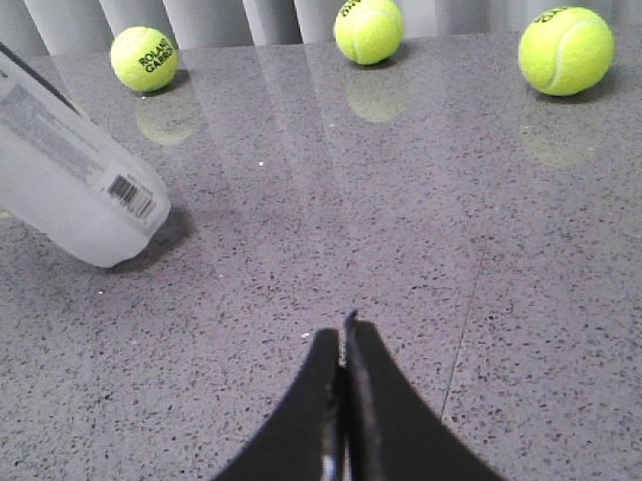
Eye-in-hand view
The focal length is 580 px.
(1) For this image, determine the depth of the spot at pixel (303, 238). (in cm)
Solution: 37.5
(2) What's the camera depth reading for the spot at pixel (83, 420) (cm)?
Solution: 29.6
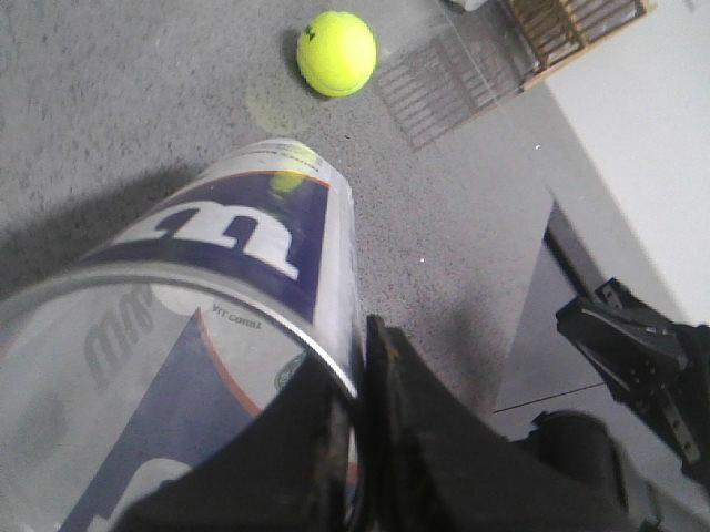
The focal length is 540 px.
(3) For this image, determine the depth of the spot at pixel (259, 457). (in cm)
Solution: 7.0
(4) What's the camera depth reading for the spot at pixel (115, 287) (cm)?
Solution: 15.0
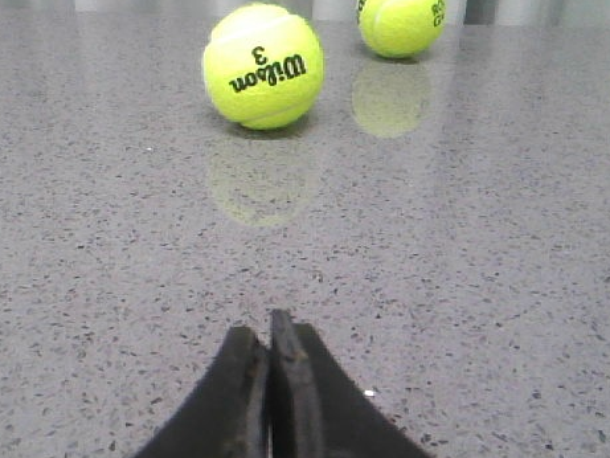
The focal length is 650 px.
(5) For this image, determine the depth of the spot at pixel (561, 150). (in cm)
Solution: 36.7
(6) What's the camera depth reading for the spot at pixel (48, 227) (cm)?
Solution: 27.1
